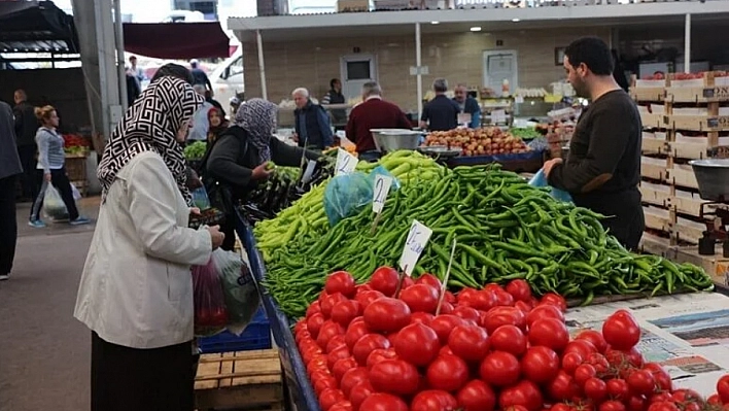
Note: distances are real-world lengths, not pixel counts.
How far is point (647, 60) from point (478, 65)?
3.93 meters

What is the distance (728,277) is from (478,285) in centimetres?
308

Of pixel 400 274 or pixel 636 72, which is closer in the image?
pixel 400 274

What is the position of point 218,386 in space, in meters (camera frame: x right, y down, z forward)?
(-0.68, 0.85, 3.71)

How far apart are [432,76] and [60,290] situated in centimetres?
1110

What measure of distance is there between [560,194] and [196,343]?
92.6 inches

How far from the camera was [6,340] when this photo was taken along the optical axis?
20.1ft

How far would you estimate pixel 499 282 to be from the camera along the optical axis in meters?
2.77

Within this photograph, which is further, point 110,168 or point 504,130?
point 504,130

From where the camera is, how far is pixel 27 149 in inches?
535

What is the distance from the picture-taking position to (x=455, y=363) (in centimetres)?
175

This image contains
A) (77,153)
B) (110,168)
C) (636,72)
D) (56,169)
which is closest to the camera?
(110,168)

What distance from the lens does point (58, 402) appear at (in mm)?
4789

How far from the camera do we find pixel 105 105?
1348 cm

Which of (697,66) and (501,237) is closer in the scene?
(501,237)

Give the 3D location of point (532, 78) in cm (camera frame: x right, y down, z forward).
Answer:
(368, -277, 1728)

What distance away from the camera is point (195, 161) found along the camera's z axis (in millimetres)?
8906

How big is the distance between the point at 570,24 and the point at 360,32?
14.4 feet

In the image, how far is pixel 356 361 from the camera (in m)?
2.00

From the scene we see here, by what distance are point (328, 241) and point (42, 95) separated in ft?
54.0

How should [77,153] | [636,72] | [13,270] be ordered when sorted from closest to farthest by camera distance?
[13,270] → [77,153] → [636,72]

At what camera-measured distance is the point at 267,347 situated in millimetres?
4648

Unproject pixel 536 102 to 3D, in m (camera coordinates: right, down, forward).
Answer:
(3.35, -2.00, 15.38)
